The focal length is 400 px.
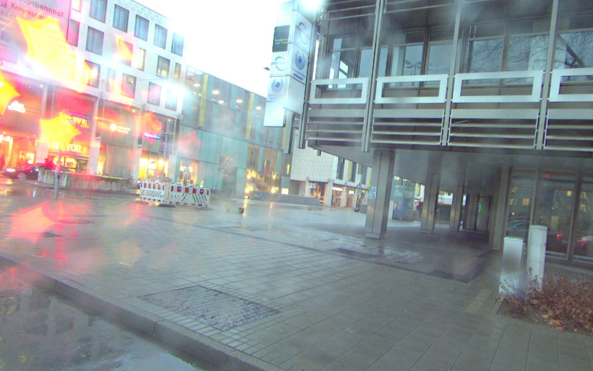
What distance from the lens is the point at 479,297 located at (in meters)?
6.52

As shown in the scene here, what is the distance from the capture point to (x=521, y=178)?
13.9 meters

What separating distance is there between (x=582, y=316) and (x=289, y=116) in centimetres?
1275

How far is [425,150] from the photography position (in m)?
12.9

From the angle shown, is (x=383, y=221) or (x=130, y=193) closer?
(x=383, y=221)

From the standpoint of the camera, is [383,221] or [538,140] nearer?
[538,140]

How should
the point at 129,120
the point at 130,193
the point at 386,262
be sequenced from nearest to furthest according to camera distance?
the point at 386,262
the point at 130,193
the point at 129,120

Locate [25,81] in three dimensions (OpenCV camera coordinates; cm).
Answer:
(-2697, -991, 4263)

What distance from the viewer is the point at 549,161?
38.6 feet

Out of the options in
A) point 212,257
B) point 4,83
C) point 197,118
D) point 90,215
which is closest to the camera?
point 212,257

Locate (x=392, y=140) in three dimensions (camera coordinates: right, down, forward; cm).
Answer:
(308, -137, 1249)

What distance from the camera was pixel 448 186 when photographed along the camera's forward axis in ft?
94.4

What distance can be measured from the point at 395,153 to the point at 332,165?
2391 inches

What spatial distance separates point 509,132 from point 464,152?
55.4 inches

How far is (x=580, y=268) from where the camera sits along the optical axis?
37.0ft

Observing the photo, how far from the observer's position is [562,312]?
5.64 metres

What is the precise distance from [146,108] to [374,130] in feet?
146

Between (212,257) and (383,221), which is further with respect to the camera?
(383,221)

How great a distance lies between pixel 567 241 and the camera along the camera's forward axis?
13015mm

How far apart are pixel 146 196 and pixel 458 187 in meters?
19.6

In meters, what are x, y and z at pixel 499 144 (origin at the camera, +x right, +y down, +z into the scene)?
(6.08, -1.19, 11.51)

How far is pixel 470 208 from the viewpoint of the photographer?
108 feet

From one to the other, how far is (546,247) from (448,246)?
7.02m
